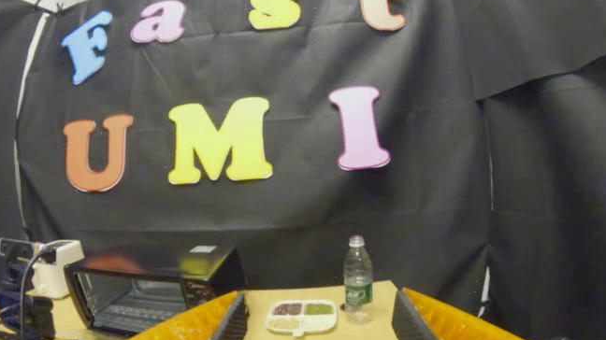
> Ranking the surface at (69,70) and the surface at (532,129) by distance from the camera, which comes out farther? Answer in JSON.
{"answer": "surface at (69,70)"}
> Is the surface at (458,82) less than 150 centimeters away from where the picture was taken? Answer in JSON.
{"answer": true}
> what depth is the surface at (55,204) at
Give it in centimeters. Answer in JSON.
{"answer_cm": 92.3}
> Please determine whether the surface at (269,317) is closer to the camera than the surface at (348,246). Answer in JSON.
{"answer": true}
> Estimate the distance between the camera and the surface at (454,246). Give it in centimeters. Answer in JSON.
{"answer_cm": 89.1}
